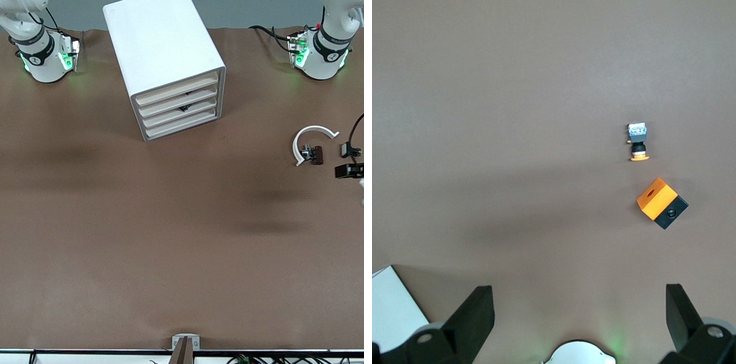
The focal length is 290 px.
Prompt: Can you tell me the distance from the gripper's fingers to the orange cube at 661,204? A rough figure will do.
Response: 17 inches

